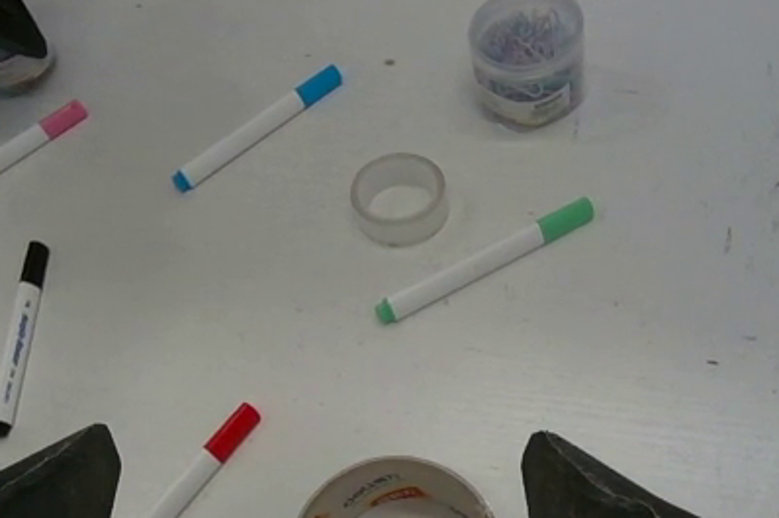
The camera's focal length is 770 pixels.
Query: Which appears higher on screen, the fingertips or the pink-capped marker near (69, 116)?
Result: the pink-capped marker near (69, 116)
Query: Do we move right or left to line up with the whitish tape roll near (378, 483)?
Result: right
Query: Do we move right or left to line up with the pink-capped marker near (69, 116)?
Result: left
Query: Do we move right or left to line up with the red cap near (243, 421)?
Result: left
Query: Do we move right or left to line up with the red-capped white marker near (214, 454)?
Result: left
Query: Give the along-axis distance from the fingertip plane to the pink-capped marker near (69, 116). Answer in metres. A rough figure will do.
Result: 0.36 m
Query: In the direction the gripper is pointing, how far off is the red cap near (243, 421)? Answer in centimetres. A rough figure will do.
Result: 13 cm
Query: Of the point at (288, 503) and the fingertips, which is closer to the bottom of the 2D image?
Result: the point at (288, 503)
